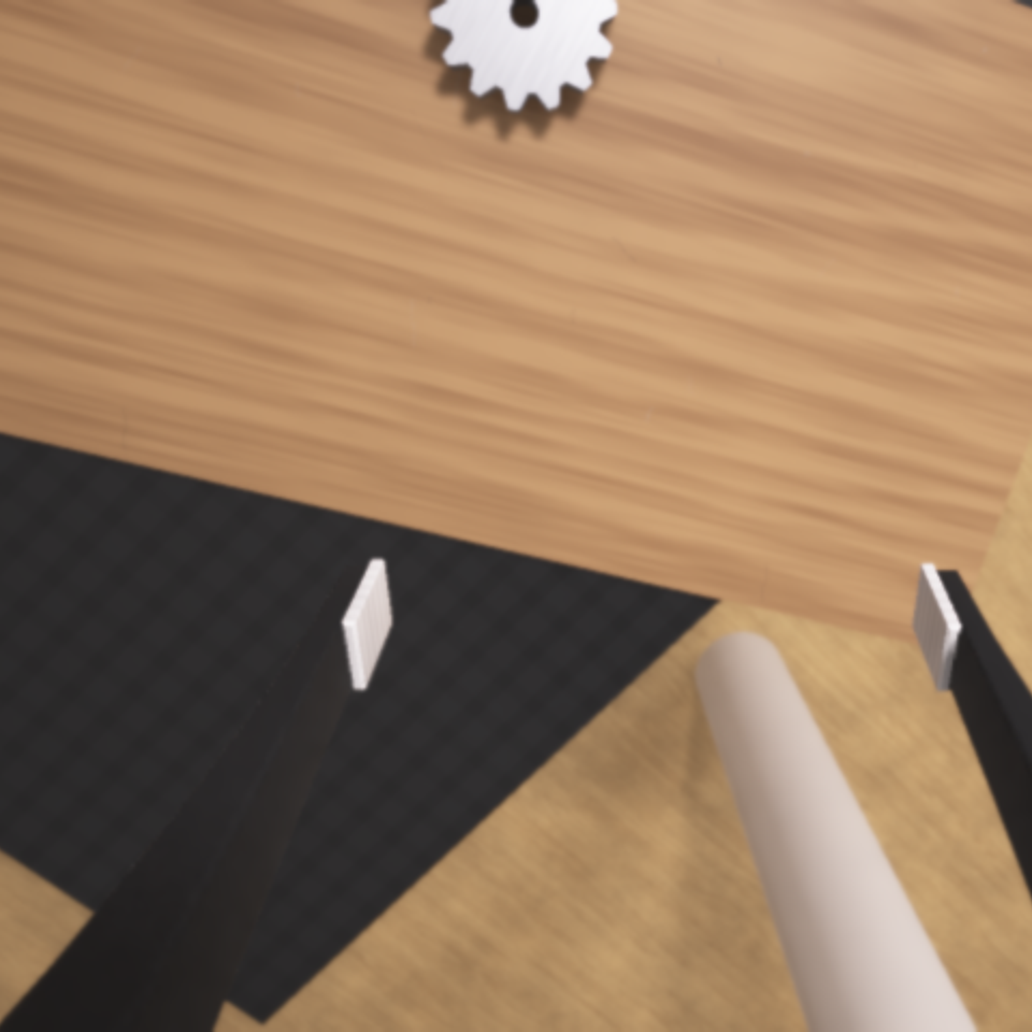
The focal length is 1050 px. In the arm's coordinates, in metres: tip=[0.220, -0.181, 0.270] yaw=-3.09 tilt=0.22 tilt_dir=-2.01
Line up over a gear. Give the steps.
Gear: pixel (529, 50)
Where the gripper would land: (587, 362)
Gap right in the picture ≈ -0.015 m
Gap up in the picture ≈ 0.092 m
Picture right, in the arm's axes = (cos(yaw), sin(yaw)) = (cos(-3.09), sin(-3.09)) = (-0.999, -0.052)
Picture up, in the arm's axes = (-sin(yaw), cos(yaw)) = (0.052, -0.999)
Move = gap right * picture right + gap up * picture up = -0.015 * (-0.999, -0.052) + 0.092 * (0.052, -0.999) = (0.020, -0.091) m
New position = tip + move = (0.220, -0.181) + (0.020, -0.091) = (0.240, -0.272) m
Length of the move = sqrt(0.020^2 + (-0.091)^2) = 0.093 m
Lined up to begin with (within 0.02 m)? 0.093 >= 0.02, so no
